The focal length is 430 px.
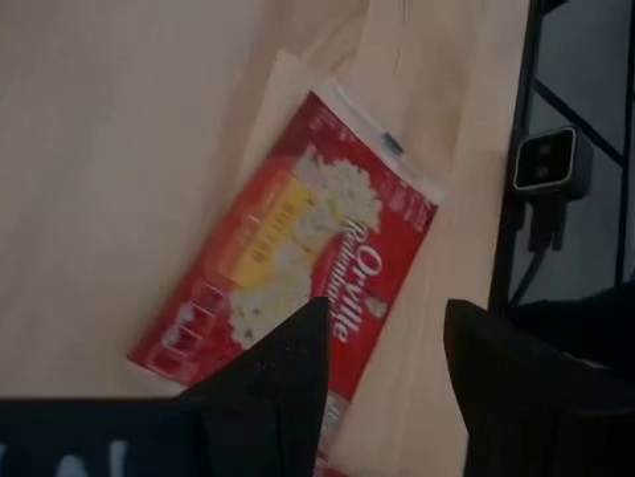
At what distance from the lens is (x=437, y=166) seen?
0.289 m

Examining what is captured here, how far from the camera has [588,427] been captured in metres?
0.049

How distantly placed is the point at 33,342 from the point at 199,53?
0.147m

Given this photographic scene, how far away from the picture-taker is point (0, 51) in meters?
0.178

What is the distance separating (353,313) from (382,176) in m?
0.082

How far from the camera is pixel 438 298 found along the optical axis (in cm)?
27.8

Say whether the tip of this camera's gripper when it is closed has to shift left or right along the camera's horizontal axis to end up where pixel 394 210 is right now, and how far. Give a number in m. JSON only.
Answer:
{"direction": "right", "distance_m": 0.027}

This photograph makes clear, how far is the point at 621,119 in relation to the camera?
199.4 centimetres

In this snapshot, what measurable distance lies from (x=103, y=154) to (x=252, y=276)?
0.083m

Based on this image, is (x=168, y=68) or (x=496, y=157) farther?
(x=496, y=157)

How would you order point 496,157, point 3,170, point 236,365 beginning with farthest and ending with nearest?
point 496,157 → point 3,170 → point 236,365

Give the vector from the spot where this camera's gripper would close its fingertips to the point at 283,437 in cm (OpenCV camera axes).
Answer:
(-2.4, 0.8, -4.7)

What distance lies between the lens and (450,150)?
0.297m

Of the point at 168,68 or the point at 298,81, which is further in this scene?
the point at 298,81

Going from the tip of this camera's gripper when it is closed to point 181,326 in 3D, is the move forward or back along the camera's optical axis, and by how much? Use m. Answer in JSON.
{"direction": "forward", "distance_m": 0.079}

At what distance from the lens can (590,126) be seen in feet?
6.059

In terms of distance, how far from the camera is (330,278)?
0.735 feet

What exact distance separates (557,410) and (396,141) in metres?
0.228

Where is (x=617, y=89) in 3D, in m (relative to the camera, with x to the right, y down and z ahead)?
(1.495, -0.745, 2.012)

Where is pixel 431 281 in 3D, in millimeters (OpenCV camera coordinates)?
(75, 28, 276)

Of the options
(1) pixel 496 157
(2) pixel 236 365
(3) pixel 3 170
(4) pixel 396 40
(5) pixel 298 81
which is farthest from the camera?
(1) pixel 496 157

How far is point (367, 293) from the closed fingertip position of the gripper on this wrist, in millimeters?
126

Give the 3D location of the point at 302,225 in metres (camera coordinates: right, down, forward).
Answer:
(-0.007, -0.006, 0.223)

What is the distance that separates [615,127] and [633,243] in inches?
22.27

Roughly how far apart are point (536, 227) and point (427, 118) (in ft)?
0.371

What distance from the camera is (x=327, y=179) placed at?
234 millimetres

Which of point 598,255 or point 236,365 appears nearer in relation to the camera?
point 236,365
